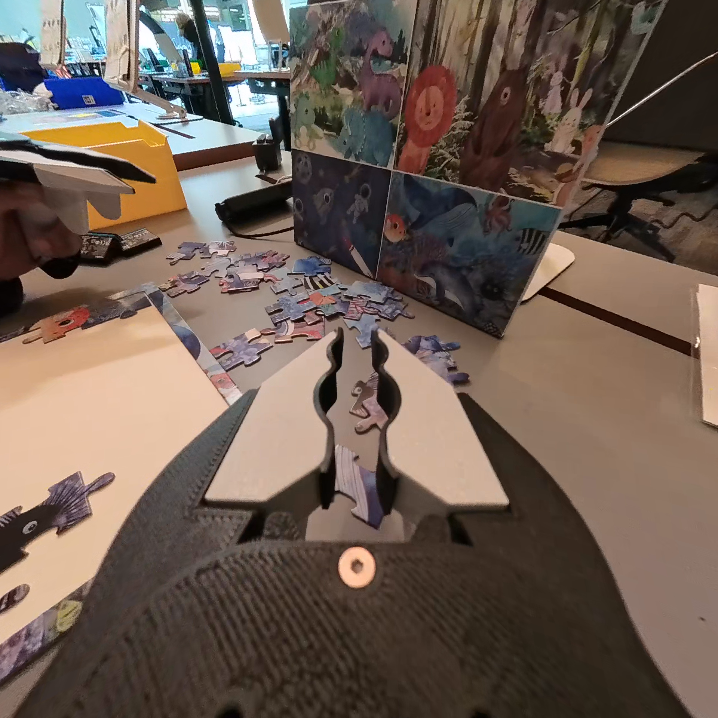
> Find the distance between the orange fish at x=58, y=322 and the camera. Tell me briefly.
The camera is separated from the orange fish at x=58, y=322 by 12.0 inches.
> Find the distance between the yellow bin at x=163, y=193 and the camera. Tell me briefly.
The camera is separated from the yellow bin at x=163, y=193 by 19.3 inches.
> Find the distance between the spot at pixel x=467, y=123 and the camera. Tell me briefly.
The camera is separated from the spot at pixel x=467, y=123 by 8.9 inches.
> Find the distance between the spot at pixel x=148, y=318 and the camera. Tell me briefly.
The camera is separated from the spot at pixel x=148, y=318 by 12.1 inches.
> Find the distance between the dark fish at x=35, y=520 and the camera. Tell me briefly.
The camera is separated from the dark fish at x=35, y=520 by 6.8 inches.
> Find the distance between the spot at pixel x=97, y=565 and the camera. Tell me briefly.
The camera is separated from the spot at pixel x=97, y=565 by 6.2 inches.
